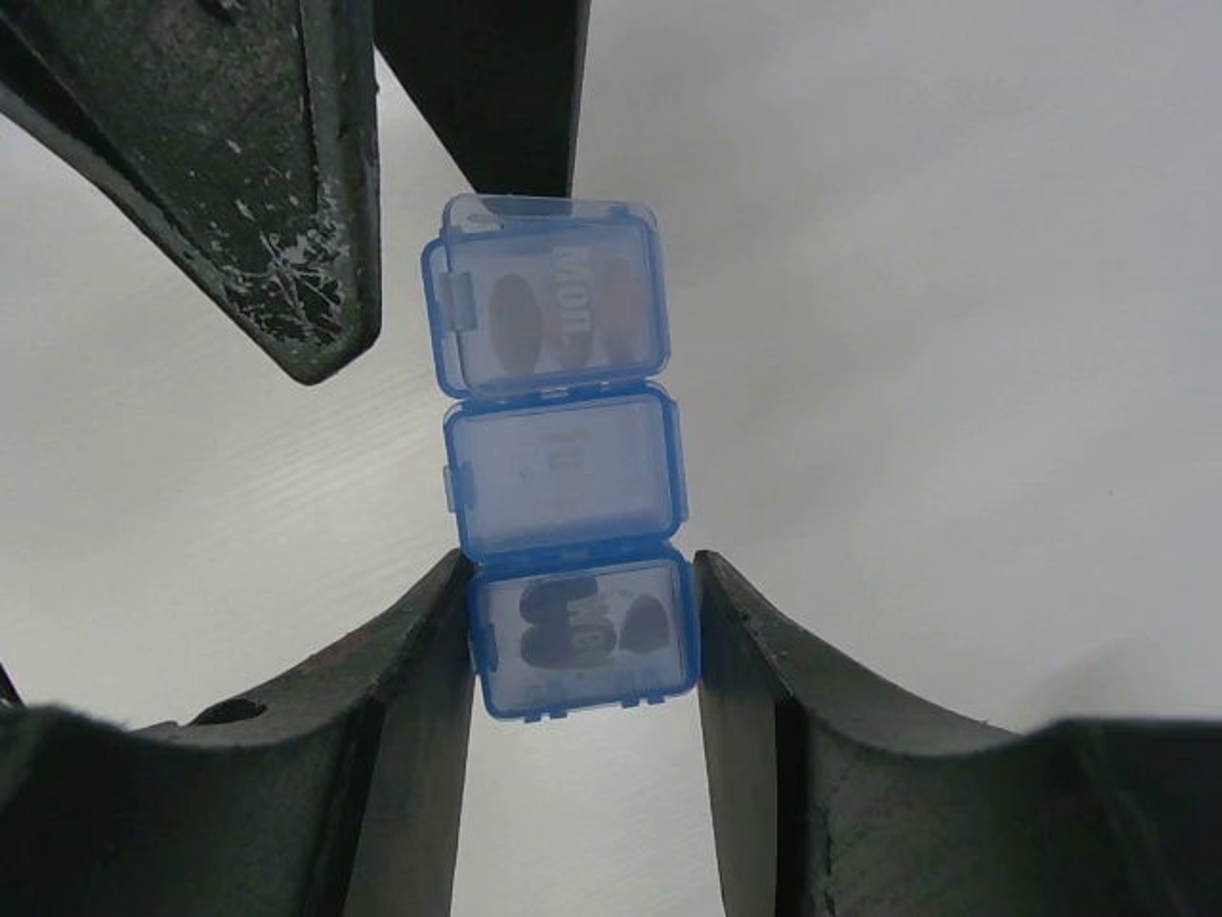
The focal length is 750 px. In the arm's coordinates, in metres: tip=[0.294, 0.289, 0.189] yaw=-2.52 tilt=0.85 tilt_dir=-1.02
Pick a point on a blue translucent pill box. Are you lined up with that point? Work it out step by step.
Blue translucent pill box: pixel (566, 495)
Where the gripper would land, going straight down: (592, 566)
Gap right in the picture ≈ -0.006 m
Gap up in the picture ≈ 0.016 m
Picture right, in the arm's axes = (cos(yaw), sin(yaw)) = (cos(-2.52), sin(-2.52)) = (-0.813, -0.582)
Picture up, in the arm's axes = (-sin(yaw), cos(yaw)) = (0.582, -0.813)
Move = gap right × picture right + gap up × picture up = -0.006 × (-0.813, -0.582) + 0.016 × (0.582, -0.813) = (0.014, -0.010) m
New position = tip + move = (0.294, 0.289) + (0.014, -0.010) = (0.308, 0.279) m
Length of the move = √(0.014² + (-0.010)²) = 0.017 m
Lined up (within 0.02 m)? 0.017 < 0.02, so yes
